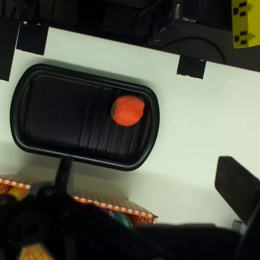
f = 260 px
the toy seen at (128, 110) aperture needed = 2.1 inches
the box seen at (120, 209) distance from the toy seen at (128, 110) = 6.1 inches
